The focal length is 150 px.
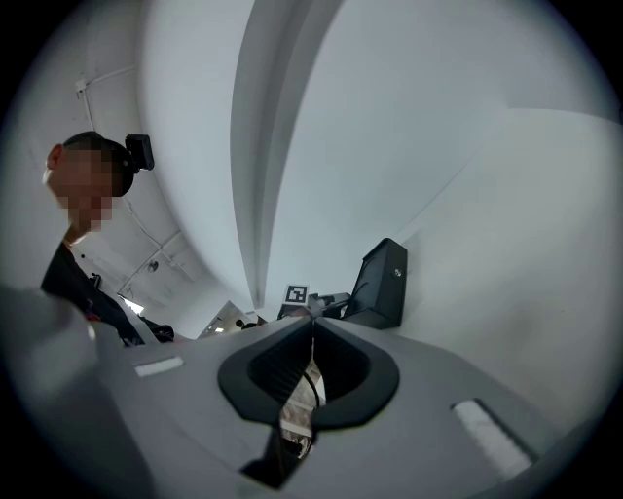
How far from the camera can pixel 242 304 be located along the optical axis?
3.20 metres

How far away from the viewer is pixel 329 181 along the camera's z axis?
52.1cm

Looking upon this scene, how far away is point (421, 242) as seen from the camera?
13.64 inches

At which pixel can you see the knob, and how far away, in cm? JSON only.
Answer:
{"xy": [396, 273], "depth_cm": 32.4}

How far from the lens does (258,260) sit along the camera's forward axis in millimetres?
1348

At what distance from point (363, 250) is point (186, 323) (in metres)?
4.16

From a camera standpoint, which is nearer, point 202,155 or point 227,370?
point 227,370

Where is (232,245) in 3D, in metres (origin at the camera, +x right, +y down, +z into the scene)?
(-0.602, -0.007, 1.013)

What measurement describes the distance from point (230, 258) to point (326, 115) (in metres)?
1.34

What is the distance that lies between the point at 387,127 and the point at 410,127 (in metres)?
0.06

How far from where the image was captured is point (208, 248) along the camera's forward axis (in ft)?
4.93

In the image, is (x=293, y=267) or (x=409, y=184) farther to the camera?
(x=293, y=267)

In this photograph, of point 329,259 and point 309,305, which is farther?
point 329,259

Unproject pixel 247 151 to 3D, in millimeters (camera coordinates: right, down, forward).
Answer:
(-260, -376, 497)

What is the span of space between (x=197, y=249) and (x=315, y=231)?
7.615 feet

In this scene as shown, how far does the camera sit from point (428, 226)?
348mm

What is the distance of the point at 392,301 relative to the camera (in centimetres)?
27.7

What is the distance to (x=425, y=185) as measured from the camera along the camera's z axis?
0.37 meters
